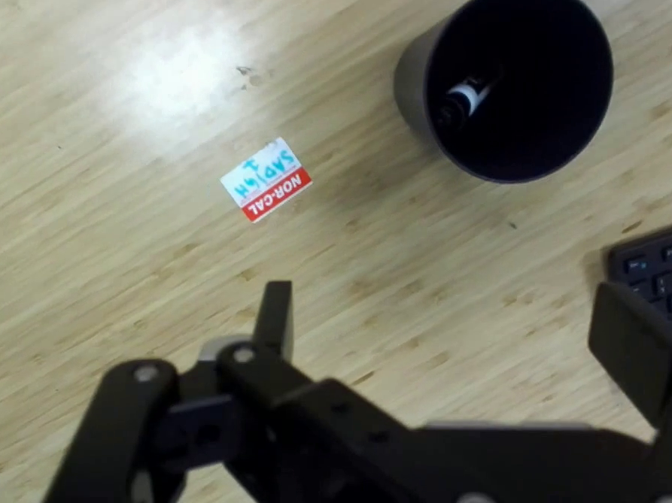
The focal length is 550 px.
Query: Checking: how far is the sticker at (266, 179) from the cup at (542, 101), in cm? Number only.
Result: 17.7
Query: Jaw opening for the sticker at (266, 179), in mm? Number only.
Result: 52
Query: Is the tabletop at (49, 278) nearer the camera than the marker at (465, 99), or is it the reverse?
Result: marker
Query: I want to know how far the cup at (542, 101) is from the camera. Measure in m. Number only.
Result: 0.297
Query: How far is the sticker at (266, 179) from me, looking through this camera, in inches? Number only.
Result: 14.5
